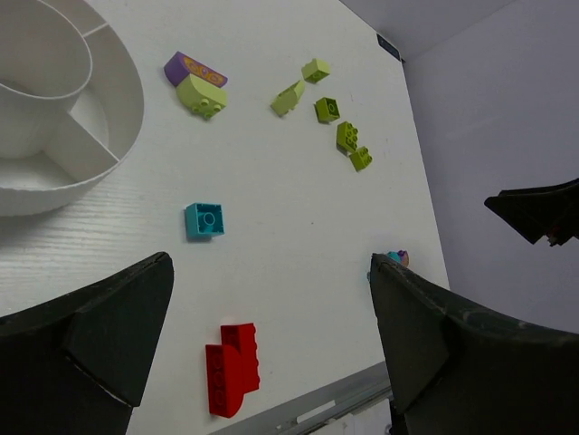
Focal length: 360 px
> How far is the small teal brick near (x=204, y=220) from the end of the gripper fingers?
222 millimeters
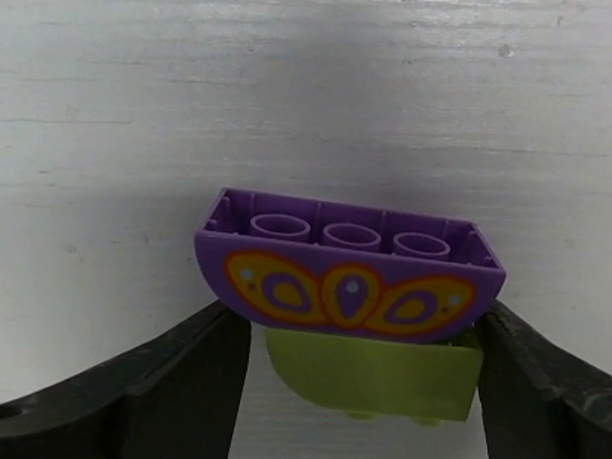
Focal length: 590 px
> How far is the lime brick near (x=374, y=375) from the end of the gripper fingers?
24 millimeters
